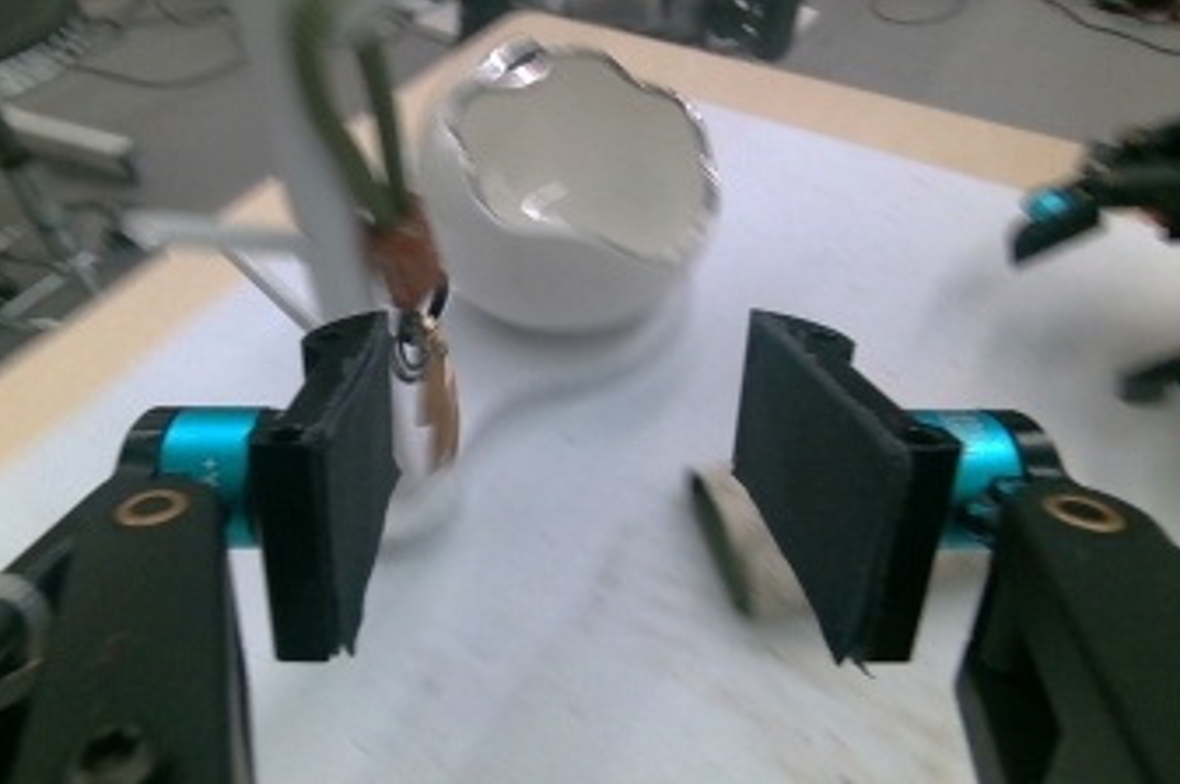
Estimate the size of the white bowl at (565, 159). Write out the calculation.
Real span ≈ 12.5 cm
Edges: (428, 116), (689, 266)
Apparent span = √((689 − 428)² + (266 − 116)²) = 301 px
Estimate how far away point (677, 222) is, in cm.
34.0
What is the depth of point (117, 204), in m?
1.543
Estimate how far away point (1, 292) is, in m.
1.328
